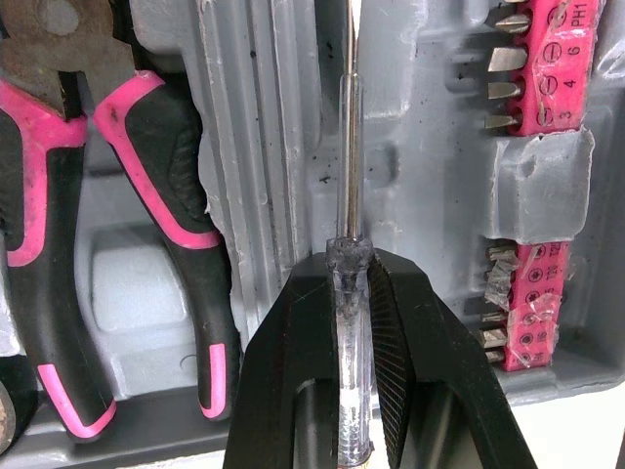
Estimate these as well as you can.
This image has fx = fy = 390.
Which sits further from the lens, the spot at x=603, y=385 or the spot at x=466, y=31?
the spot at x=603, y=385
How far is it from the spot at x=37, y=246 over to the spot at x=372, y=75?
9.4 centimeters
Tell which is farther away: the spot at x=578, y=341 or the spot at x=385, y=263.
the spot at x=578, y=341
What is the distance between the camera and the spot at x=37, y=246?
9.5 centimeters
